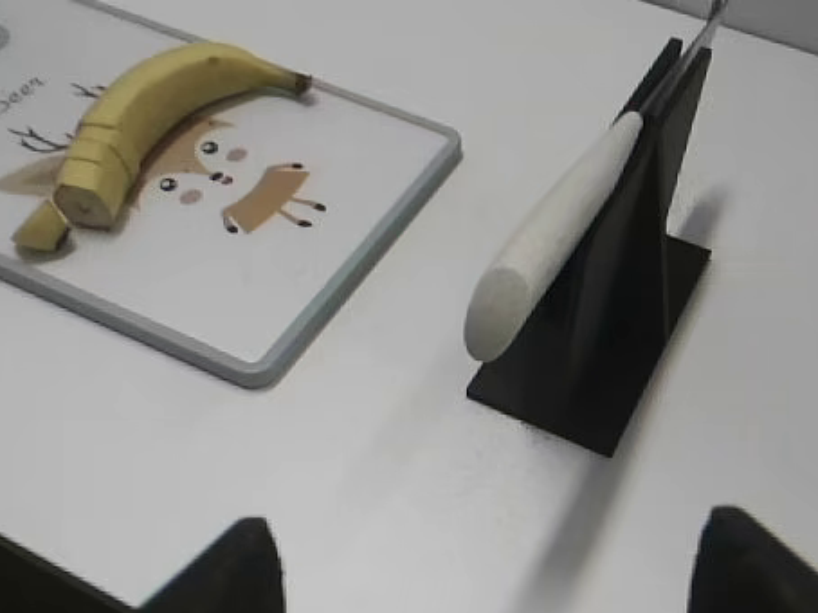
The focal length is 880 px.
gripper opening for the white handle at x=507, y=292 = 0.018 m.
